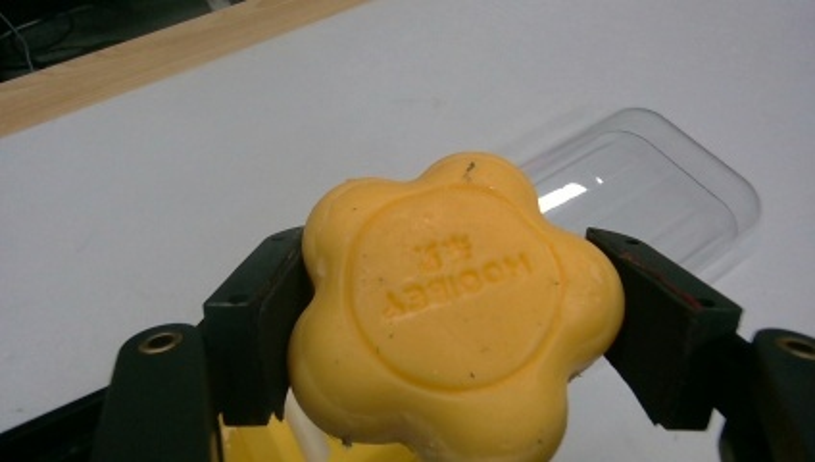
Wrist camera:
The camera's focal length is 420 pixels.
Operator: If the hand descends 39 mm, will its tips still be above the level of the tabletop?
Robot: yep
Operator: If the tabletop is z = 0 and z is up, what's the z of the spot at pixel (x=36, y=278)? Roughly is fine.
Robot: ~0 mm
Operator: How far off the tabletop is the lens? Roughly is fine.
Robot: ~193 mm
